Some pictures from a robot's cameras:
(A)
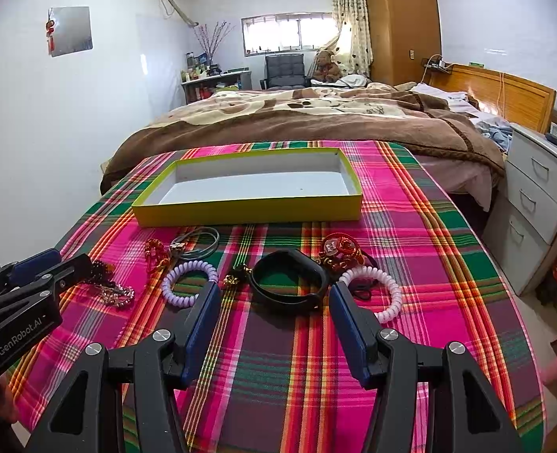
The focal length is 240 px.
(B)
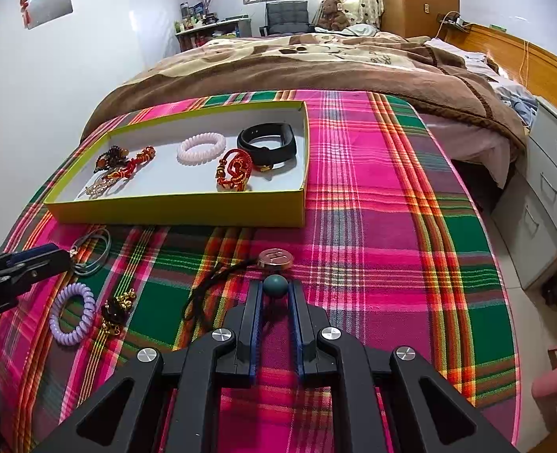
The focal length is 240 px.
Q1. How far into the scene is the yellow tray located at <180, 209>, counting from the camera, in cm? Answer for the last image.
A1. The yellow tray located at <180, 209> sits about 15.8 cm away.

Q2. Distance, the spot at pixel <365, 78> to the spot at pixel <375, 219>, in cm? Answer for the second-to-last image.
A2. Estimated: 276.4 cm.

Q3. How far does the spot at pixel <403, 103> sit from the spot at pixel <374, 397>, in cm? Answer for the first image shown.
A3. Looks like 139.8 cm.

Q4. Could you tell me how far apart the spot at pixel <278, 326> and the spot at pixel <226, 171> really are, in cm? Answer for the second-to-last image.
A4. approx 28.7 cm

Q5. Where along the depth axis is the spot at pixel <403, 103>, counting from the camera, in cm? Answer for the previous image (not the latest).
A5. The depth is 108.8 cm.

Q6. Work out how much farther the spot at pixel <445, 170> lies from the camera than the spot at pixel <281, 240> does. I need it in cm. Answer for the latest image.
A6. Just about 3.5 cm.

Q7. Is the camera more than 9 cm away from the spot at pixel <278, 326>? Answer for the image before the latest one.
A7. yes

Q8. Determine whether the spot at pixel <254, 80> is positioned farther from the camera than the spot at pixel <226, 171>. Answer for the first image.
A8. yes

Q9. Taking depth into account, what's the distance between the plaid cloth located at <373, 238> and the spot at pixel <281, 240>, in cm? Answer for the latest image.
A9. Just about 6.1 cm.

